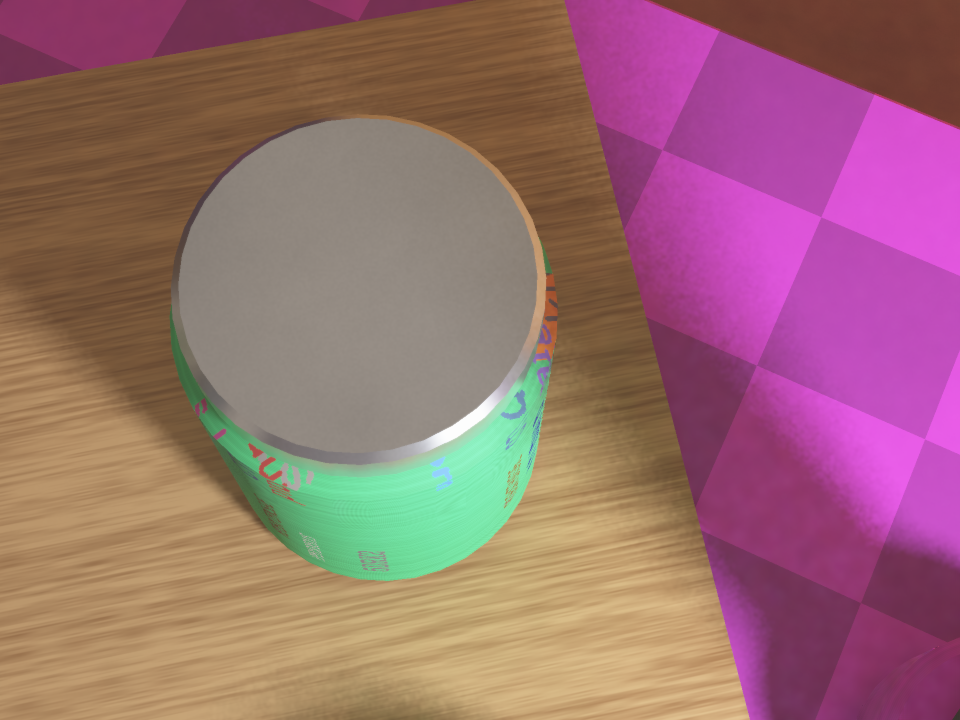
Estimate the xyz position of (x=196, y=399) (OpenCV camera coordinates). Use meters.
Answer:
(-0.063, 0.009, 0.340)

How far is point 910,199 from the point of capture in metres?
0.476

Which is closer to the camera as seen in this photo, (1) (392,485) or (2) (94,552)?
(1) (392,485)

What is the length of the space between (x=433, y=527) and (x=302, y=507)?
0.125ft

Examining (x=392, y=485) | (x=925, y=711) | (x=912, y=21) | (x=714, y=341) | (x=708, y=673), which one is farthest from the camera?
(x=912, y=21)

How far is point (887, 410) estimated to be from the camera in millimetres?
454

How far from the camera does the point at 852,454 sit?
45.0cm

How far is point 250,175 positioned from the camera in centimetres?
33.7

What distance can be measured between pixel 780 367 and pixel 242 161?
19.2 cm

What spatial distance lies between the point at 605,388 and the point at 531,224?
12.7 centimetres

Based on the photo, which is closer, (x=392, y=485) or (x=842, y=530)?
(x=392, y=485)

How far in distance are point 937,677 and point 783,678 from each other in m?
0.048

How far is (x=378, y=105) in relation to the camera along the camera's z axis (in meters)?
0.483

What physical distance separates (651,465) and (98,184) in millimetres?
191

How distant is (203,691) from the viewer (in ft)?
1.397

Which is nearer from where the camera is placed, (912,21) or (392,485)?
(392,485)

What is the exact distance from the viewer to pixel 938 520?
0.444 meters

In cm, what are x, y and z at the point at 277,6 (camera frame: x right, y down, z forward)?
(-6.6, -11.5, 49.5)

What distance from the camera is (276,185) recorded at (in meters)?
0.337

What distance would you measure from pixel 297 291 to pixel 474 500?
7.5 cm

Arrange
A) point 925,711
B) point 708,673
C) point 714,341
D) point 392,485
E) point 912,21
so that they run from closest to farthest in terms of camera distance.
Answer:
point 392,485
point 925,711
point 708,673
point 714,341
point 912,21

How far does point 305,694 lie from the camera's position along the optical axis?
0.426 meters

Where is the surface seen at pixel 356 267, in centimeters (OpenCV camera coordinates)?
(-2.7, -2.0, 33.1)
